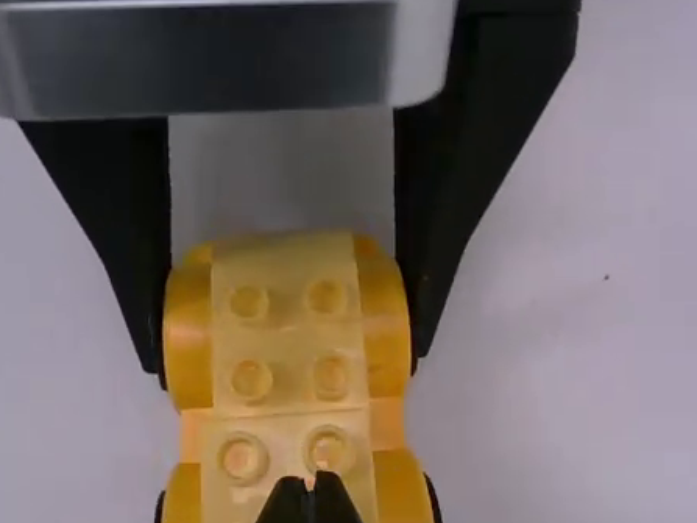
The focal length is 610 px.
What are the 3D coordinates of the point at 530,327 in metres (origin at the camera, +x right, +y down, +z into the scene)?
(0.050, 0.018, 0.171)

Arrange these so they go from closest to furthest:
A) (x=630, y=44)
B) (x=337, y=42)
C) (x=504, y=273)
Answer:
1. (x=337, y=42)
2. (x=504, y=273)
3. (x=630, y=44)

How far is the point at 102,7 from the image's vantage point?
0.06 m

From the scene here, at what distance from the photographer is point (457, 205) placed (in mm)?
124

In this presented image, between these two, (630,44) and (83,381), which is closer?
(83,381)

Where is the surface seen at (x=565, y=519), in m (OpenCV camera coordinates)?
(0.054, 0.064, 0.153)

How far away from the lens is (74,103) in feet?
0.21

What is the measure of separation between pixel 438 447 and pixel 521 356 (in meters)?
0.03

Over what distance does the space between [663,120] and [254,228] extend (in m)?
0.13

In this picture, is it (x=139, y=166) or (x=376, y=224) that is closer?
(x=139, y=166)

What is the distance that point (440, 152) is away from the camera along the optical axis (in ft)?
0.39

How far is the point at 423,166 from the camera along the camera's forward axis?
124 mm

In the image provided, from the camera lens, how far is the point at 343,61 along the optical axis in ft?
0.21

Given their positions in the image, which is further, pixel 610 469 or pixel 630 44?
pixel 630 44

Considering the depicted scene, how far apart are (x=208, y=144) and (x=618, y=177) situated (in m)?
0.12

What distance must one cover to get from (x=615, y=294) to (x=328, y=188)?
8.7 centimetres

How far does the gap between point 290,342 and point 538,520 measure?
81 mm

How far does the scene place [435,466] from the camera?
0.15 metres

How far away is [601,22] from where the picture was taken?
0.21m

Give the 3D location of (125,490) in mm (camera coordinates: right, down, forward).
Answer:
(-56, 57, 147)

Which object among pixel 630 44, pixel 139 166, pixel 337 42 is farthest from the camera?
pixel 630 44

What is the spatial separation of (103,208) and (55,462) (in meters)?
0.07

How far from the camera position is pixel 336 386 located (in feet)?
0.40
